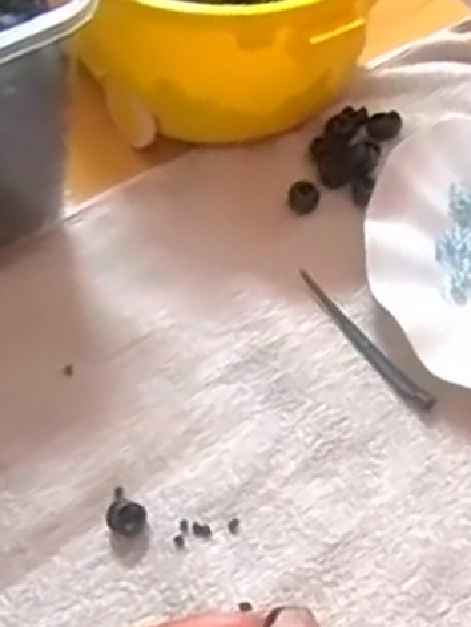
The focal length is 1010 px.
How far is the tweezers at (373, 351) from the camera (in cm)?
46.3
